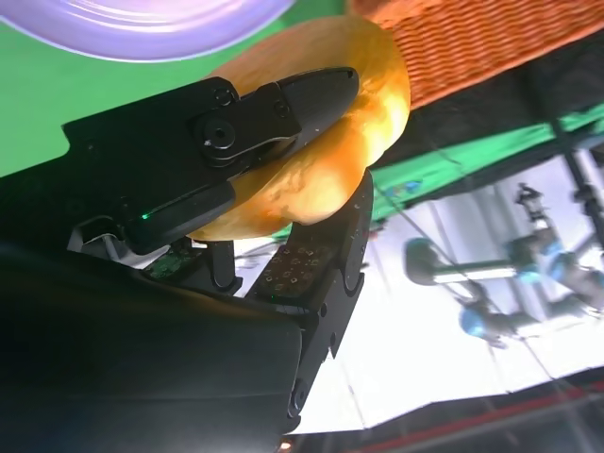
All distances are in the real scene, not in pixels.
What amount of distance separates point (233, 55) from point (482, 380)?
2062 mm

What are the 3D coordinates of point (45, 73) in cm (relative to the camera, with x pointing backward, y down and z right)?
(-26.4, -11.1, -18.9)

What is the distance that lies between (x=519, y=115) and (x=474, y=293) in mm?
1049

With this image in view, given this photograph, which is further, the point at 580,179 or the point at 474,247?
the point at 474,247

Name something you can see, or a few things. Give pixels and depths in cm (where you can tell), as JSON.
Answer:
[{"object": "bread", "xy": [330, 142]}, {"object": "plate", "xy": [161, 23], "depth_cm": 24.9}]

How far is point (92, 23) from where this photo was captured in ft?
0.737

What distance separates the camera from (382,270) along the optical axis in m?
2.053

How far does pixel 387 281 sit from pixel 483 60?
1.778 meters

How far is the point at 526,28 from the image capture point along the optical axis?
34.8 centimetres

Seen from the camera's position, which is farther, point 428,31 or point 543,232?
point 543,232

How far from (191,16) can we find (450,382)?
7.019 ft

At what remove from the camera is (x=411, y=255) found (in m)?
1.492

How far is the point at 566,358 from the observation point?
1715mm

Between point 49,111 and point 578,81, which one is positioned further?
point 578,81

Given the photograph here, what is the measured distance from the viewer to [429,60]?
0.360 meters

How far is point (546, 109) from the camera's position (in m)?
0.741

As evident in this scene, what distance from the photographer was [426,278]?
1425 millimetres

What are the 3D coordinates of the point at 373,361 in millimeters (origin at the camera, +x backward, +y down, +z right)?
(-2014, 750, 366)
